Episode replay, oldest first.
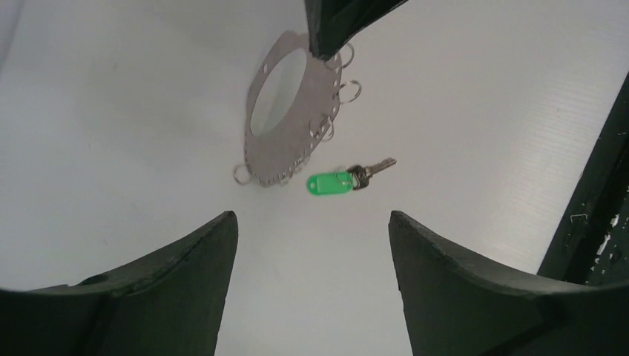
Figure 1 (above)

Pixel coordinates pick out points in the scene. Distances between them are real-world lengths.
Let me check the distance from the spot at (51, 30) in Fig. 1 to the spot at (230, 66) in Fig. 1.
27.3 centimetres.

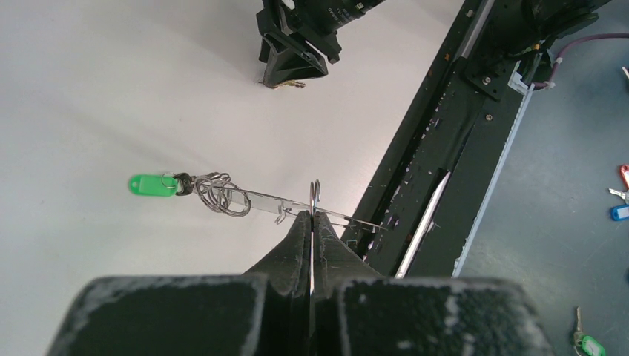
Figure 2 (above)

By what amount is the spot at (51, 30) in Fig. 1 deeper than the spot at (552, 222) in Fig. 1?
13.3 centimetres.

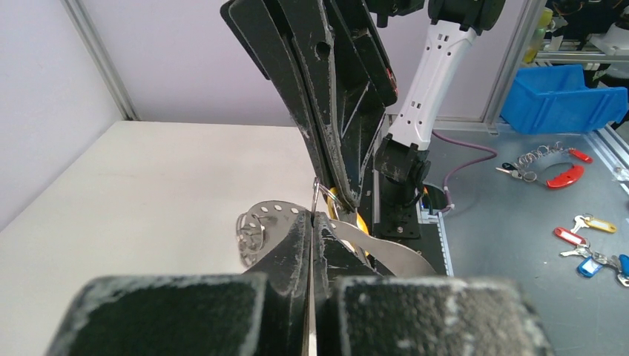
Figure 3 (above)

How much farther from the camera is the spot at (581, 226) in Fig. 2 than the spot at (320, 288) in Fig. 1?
13.7 centimetres.

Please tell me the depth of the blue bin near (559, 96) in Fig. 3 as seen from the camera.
70.8 centimetres.

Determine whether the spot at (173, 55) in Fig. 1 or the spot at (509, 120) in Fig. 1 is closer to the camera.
The spot at (509, 120) in Fig. 1.

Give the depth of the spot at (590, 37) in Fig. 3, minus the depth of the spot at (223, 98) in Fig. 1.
78.7 centimetres.

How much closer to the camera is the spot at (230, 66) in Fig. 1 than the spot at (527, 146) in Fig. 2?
10.4 centimetres.

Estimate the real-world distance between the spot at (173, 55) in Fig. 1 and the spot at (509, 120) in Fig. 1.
37.9 centimetres.

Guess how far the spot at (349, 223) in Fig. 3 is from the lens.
16.3 centimetres.

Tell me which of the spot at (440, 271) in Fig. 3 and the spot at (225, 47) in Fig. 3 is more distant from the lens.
The spot at (225, 47) in Fig. 3.

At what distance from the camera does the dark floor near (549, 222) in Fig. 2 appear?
46.1 centimetres.

